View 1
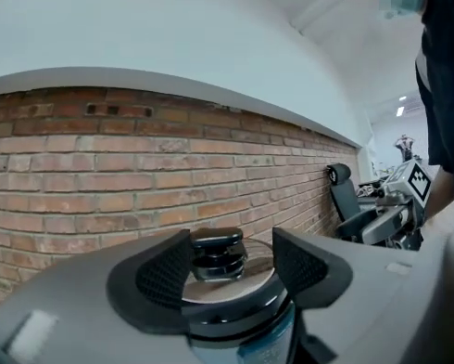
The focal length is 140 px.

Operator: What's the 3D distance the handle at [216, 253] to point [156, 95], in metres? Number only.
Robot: 0.529
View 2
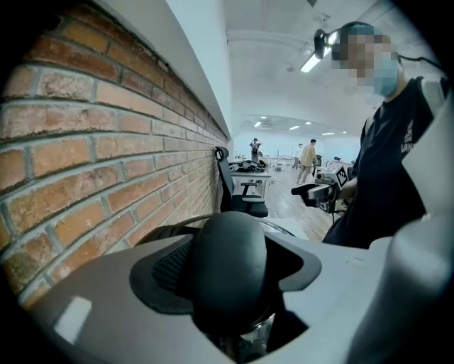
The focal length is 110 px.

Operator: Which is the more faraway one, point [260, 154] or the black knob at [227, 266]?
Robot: point [260, 154]
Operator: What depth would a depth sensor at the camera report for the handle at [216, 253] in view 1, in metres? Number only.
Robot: 0.217
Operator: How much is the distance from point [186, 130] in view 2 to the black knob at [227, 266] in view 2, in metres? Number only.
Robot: 0.600
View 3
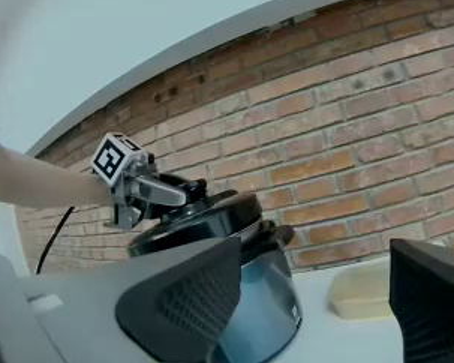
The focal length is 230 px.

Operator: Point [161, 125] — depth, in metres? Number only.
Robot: 0.806
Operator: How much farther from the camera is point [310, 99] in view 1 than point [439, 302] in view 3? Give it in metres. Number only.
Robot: 0.685
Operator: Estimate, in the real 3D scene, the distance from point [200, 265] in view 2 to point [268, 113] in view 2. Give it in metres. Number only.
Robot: 3.323
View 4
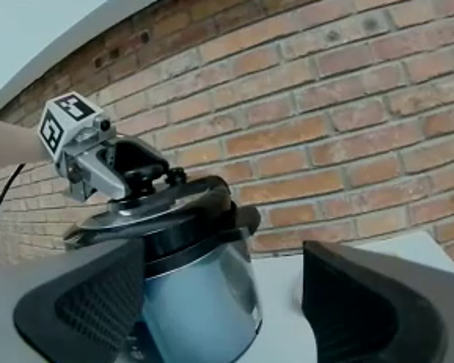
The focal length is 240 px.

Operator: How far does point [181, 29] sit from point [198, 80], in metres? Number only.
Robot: 0.149
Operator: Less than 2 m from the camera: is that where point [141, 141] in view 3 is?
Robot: yep
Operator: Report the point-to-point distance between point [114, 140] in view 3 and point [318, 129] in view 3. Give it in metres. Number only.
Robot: 0.450
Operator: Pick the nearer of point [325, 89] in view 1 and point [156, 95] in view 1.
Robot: point [156, 95] in view 1
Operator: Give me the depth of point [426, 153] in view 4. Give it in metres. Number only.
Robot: 0.412
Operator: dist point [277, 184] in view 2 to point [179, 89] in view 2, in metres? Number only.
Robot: 3.850
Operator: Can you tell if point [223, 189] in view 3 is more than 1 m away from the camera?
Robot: nope
